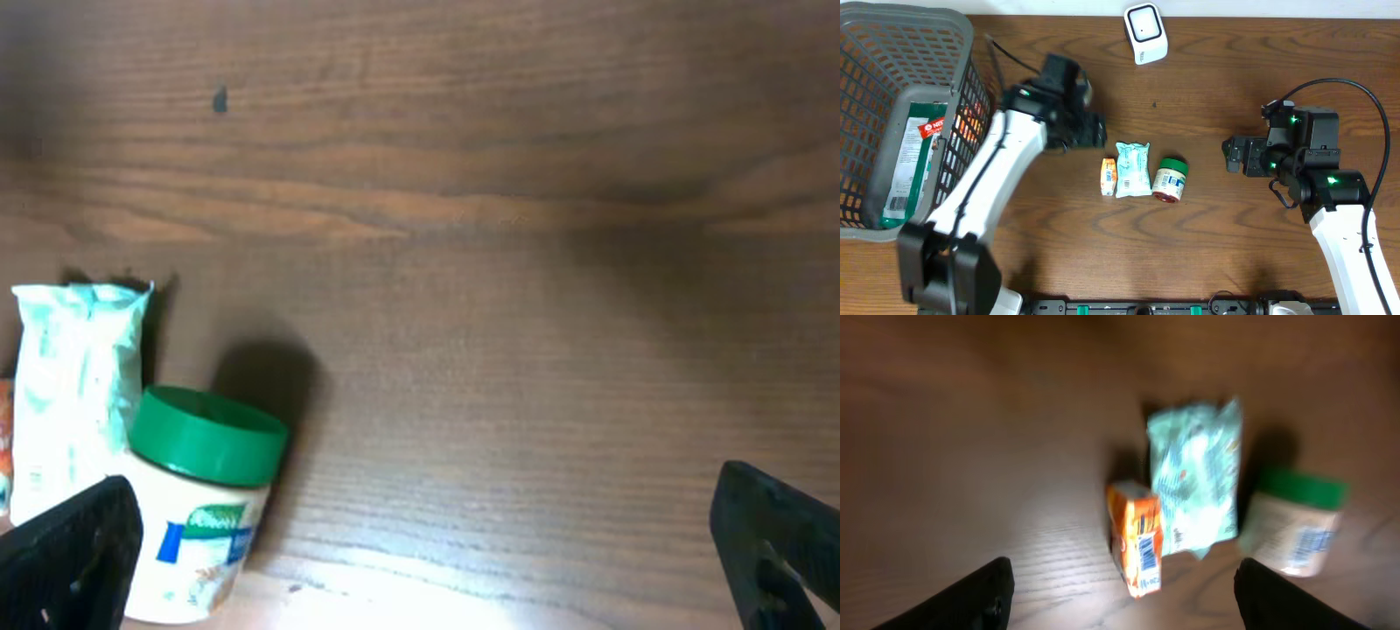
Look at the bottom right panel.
Must the end effector translate rightward to align with the small orange cardboard carton at [1136, 537]?
Answer:
yes
Gripper needs to go left or right to reach the pale green crinkly plastic pouch at [1195, 477]?
Answer:
right
